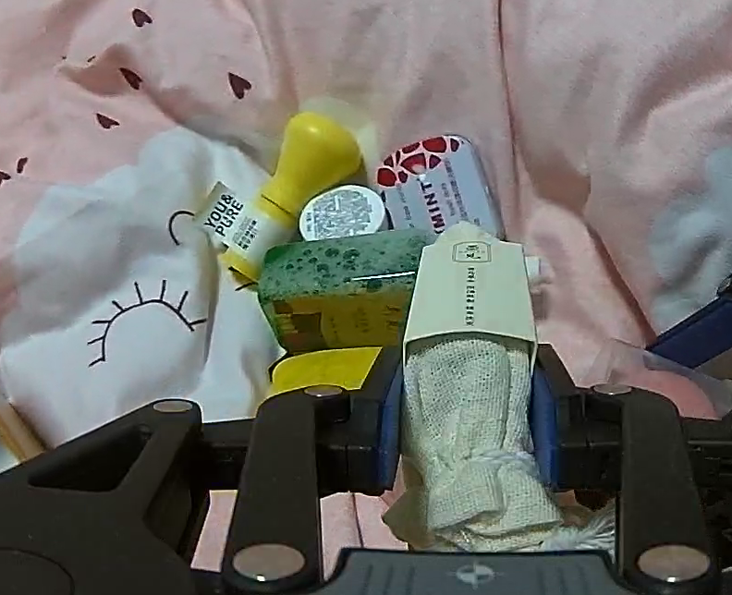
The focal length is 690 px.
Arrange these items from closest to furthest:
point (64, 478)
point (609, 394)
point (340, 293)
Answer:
point (64, 478) → point (609, 394) → point (340, 293)

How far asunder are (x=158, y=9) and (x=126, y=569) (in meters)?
0.341

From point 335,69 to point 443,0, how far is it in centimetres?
6.2

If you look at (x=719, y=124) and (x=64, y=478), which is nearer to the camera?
(x=64, y=478)

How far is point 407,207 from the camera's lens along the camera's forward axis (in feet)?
0.974

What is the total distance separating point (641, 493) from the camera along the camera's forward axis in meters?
0.076

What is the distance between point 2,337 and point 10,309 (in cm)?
1.4

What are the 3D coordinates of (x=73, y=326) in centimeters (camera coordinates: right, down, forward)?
(-13.3, 1.6, 29.3)

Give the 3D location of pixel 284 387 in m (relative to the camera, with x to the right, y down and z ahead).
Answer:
(-0.033, 0.037, 0.277)

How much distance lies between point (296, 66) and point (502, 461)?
9.87 inches

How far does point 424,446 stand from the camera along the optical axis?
0.429 feet

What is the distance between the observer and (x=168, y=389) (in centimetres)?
27.6

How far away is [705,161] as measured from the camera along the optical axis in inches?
8.88

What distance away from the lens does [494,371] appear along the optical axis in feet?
0.442

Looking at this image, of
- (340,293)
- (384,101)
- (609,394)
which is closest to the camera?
(609,394)

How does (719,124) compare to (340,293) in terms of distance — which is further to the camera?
(340,293)

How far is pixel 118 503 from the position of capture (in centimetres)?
7.2

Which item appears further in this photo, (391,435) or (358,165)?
(358,165)

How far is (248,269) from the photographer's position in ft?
1.009

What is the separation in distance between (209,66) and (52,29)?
15.3cm

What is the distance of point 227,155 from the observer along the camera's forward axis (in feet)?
1.112

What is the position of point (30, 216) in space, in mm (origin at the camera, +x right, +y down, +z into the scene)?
(-156, -32, 290)

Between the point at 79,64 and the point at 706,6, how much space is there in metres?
0.313
